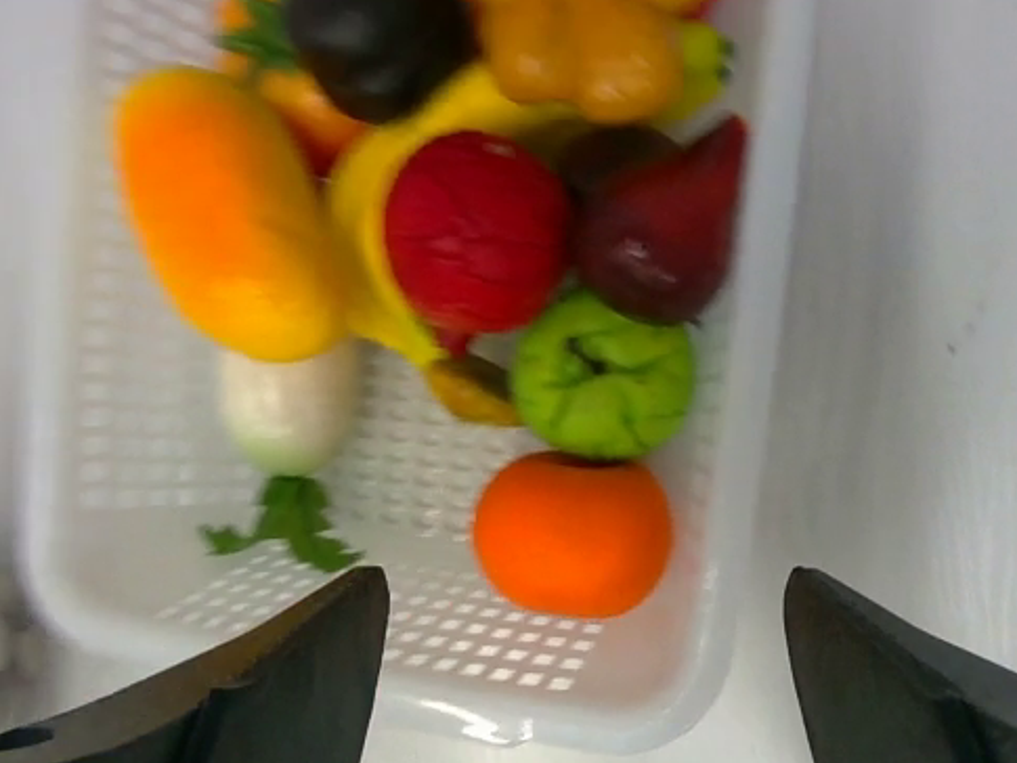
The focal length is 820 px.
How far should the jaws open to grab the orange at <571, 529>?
0.074 m
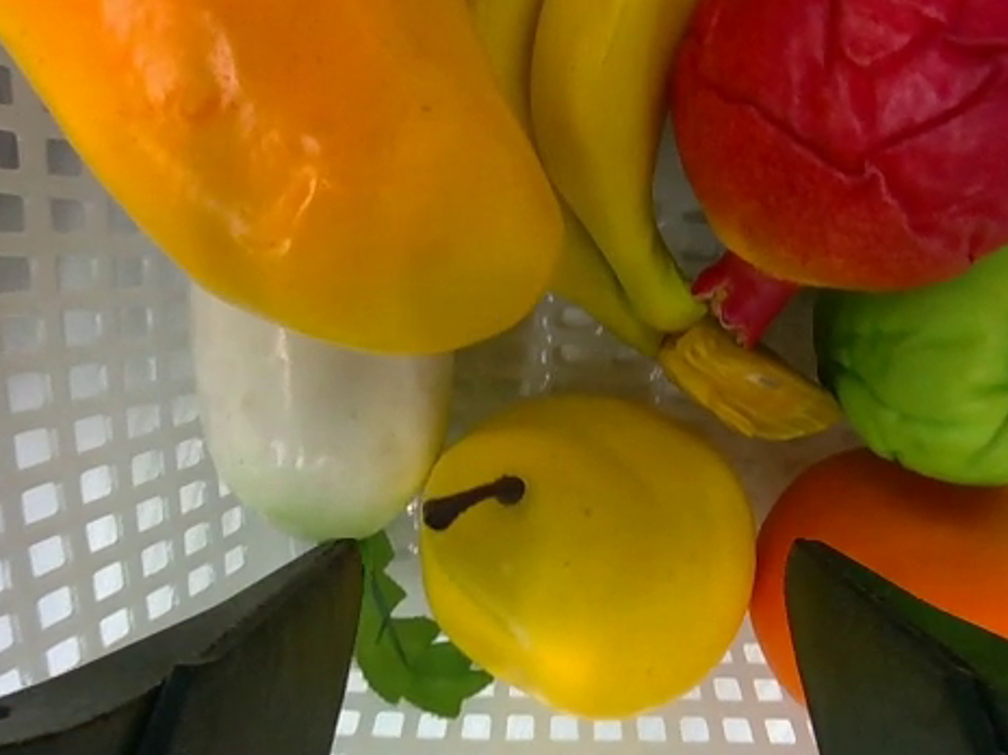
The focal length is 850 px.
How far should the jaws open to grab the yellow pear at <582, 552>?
0.075 m
